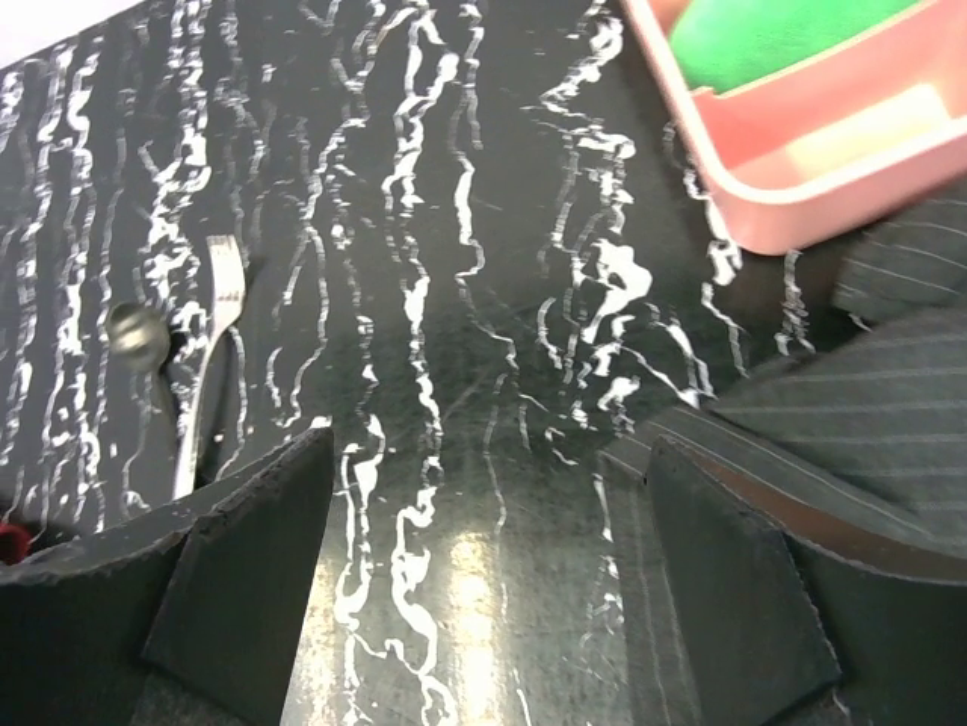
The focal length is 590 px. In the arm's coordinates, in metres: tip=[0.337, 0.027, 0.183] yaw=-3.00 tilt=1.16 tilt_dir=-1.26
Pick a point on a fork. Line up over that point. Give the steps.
Fork: pixel (222, 248)
Spot straight below the gripper: (607, 484)
Error right in the picture ≈ -0.264 m
Error up in the picture ≈ 0.173 m
Picture right, in the arm's axes = (cos(yaw), sin(yaw)) = (cos(-3.00), sin(-3.00)) = (-0.990, -0.141)
Picture up, in the arm's axes = (-sin(yaw), cos(yaw)) = (0.141, -0.990)
Move = error right × picture right + error up × picture up = -0.264 × (-0.990, -0.141) + 0.173 × (0.141, -0.990) = (0.286, -0.134) m
New position = tip + move = (0.337, 0.027) + (0.286, -0.134) = (0.623, -0.107) m
Distance to move = √(0.286² + (-0.134)²) = 0.316 m
Already lined up (within 0.02 m)? 0.316 ≥ 0.02, so no
